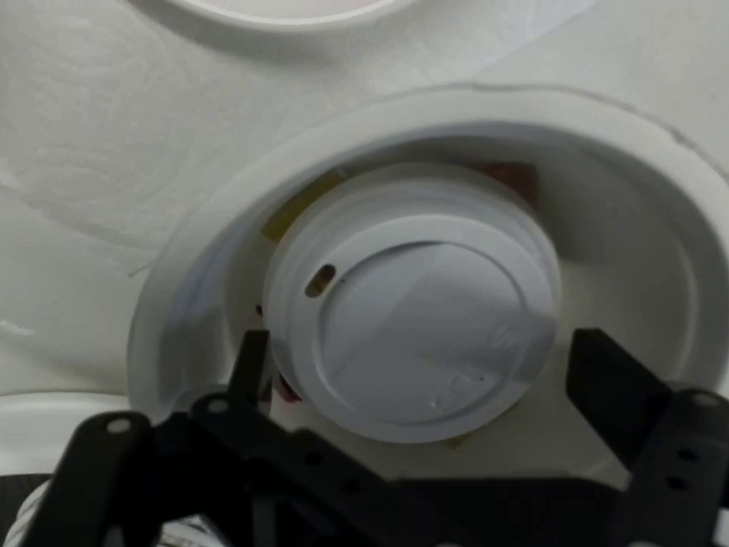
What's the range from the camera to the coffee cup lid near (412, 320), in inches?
6.2 in

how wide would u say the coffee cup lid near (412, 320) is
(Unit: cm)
8.3 cm

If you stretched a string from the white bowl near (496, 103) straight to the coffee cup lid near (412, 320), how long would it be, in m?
0.070 m

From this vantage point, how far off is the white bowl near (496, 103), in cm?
10.3 cm

